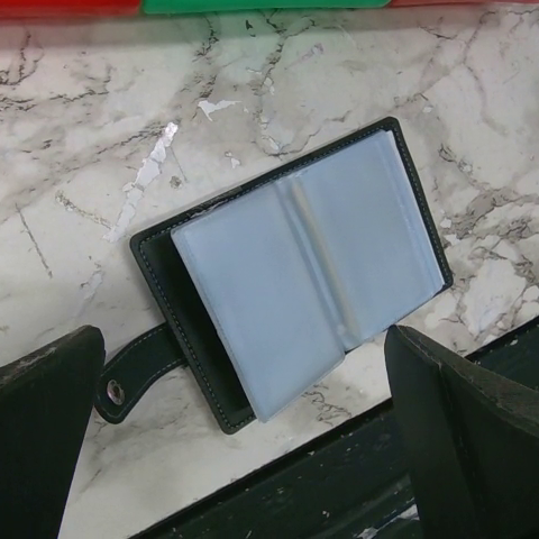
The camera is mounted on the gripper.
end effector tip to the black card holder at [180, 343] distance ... 7.5cm.
